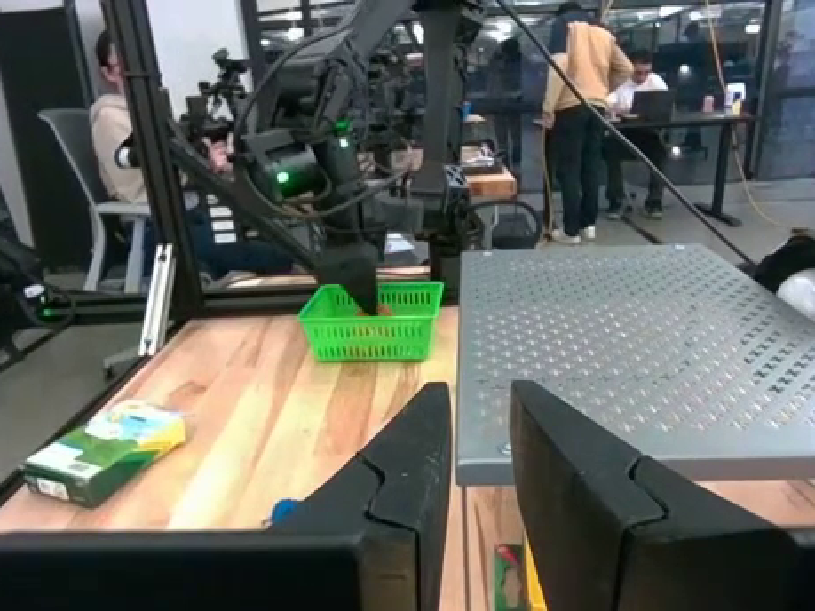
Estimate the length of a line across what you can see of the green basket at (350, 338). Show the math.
True span ≈ 14.1 cm
Edges: (302, 323), (434, 320)
Span in pixels = √((434 − 302)² + (323 − 320)²) = 132 px
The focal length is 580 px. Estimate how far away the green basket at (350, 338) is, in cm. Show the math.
Distance = focal length × true span / span in pixels = 580 × 14.1 / 132 = 62.0 cm
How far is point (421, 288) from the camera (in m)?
0.707
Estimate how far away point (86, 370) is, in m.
2.645
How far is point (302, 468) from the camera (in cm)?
46.5
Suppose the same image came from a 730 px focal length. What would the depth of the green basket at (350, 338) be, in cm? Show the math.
Distance = focal length × true span / span in pixels = 730 × 14.1 / 132 = 78.0 cm
